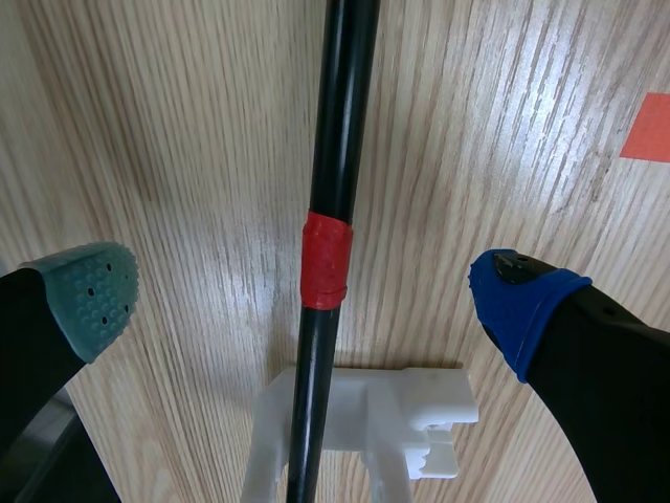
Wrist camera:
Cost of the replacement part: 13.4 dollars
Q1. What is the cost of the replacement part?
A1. The replacement part costs 13.4 dollars.

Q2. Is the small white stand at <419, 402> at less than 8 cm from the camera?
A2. No

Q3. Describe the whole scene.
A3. The camera looks at a light wood-grain surface with a black rod running from top to bottom, wrapped in red tape near the middle. A white plastic piece sits at the bottom behind the rod, and a flat red patch is at the right edge. Black gripper fingers reach in from both sides, one with a teal tip and the other with a blue one.

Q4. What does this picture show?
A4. A black rod with a band of red tape around it passes over a white plastic piece on a wood-grain surface, between two gripper fingers with teal and blue tips.

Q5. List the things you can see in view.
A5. A black rod with red tape, a white plastic piece, a red patch, two gripper fingers with coloured tips and a wood-grain surface.

